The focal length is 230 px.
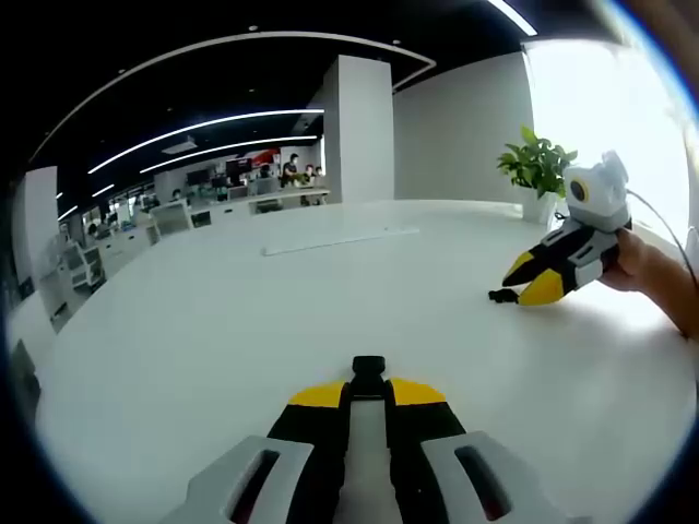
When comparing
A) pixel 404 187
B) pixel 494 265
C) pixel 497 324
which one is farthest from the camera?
pixel 404 187

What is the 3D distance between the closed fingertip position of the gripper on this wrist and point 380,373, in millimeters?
17

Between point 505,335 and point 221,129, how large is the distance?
5.453 metres

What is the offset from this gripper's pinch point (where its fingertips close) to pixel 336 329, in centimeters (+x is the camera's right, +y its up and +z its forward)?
(-1.5, 0.8, 4.9)

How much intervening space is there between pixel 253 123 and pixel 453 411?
536.8 cm

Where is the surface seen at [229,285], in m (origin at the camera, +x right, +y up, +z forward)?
(-0.155, -0.014, 0.246)

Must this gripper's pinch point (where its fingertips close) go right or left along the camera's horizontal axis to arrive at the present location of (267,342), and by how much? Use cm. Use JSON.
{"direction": "left", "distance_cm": 6.6}

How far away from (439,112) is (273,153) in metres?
3.950

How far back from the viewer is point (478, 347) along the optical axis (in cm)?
14.3

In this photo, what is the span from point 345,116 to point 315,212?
76.39 inches

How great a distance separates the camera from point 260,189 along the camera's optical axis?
3297mm

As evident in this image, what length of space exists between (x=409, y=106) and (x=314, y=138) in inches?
118.45

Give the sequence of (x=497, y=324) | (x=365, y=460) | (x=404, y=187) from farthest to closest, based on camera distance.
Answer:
(x=404, y=187) > (x=497, y=324) > (x=365, y=460)

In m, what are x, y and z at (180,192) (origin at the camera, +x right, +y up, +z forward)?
(-4.191, 1.902, 3.960)

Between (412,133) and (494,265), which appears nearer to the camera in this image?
(494,265)

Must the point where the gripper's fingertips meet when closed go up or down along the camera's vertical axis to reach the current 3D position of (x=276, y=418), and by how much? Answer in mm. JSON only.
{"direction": "down", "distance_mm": 26}

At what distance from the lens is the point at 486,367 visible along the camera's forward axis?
0.125 m

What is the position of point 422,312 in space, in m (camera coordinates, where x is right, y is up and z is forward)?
(0.053, -0.033, 0.190)

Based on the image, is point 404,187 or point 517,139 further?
point 404,187

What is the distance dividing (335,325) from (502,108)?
2.367 meters

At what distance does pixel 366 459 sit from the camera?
80mm

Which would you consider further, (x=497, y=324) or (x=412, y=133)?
(x=412, y=133)

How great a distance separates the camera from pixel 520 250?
0.339 meters

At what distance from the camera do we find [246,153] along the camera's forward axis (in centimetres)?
435.7

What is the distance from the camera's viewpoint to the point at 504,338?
0.147m

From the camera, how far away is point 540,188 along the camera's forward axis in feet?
1.776

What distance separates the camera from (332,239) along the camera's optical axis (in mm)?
406
